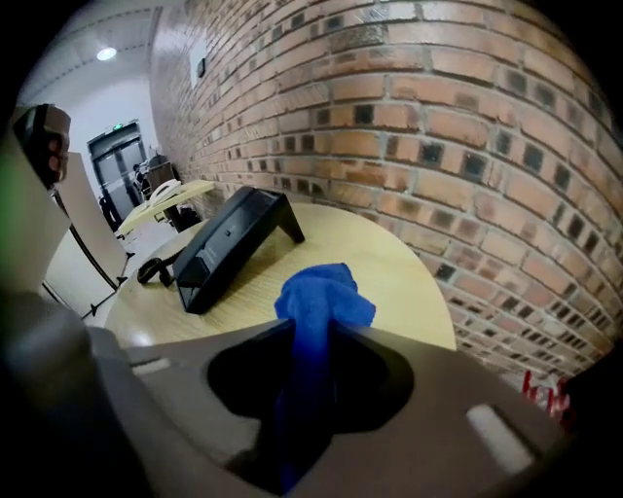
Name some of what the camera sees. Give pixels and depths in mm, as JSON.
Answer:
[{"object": "cloth", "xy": [326, 297], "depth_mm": 107}, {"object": "phone", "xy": [229, 243], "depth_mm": 166}, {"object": "table", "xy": [398, 267], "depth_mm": 206}]

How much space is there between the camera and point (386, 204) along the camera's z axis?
305 mm

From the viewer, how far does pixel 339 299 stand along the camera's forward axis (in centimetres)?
11.0

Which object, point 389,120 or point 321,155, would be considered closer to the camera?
point 389,120

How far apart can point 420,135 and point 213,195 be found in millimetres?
1304

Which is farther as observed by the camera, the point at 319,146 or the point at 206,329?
the point at 319,146

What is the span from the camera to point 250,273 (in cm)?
21.0

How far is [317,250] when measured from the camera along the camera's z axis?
0.249 m

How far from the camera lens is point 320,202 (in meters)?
0.422

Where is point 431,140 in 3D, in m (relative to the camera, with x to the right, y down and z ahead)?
(0.209, -0.192, 0.181)

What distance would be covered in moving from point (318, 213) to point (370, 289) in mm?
244

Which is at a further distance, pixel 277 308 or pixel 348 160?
pixel 348 160

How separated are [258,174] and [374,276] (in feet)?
1.841

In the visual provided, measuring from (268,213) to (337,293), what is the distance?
0.129 meters

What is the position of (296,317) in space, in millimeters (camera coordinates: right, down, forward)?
(-12, 49, 100)

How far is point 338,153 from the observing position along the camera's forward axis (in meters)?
0.307

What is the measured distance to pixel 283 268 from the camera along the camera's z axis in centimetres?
21.7

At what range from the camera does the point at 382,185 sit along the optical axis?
289 millimetres
